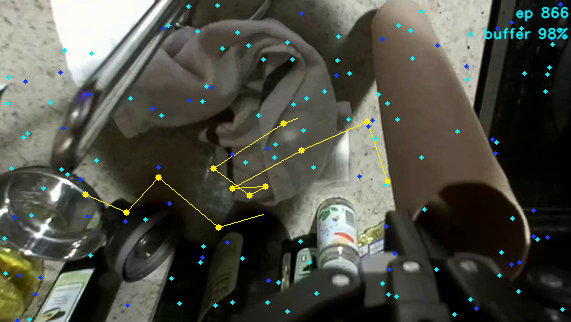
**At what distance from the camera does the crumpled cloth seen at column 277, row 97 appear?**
The crumpled cloth seen at column 277, row 97 lies at roughly 469 mm from the camera.

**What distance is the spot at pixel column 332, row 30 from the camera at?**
Looking through the camera, the spot at pixel column 332, row 30 is about 478 mm away.

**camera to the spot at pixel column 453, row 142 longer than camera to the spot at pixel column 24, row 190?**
No.

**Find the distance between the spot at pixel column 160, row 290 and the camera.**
The distance from the camera to the spot at pixel column 160, row 290 is 621 mm.

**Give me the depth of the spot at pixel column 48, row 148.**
The scene depth at the spot at pixel column 48, row 148 is 564 mm.

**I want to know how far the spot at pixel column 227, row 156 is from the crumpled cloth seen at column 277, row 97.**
The distance from the spot at pixel column 227, row 156 to the crumpled cloth seen at column 277, row 97 is 93 mm.

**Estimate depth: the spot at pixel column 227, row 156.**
Seen from the camera, the spot at pixel column 227, row 156 lies at a depth of 523 mm.

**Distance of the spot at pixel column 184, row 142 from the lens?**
The range from the camera to the spot at pixel column 184, row 142 is 548 mm.

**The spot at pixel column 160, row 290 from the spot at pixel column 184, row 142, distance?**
Measured in 3D, the distance from the spot at pixel column 160, row 290 to the spot at pixel column 184, row 142 is 197 mm.

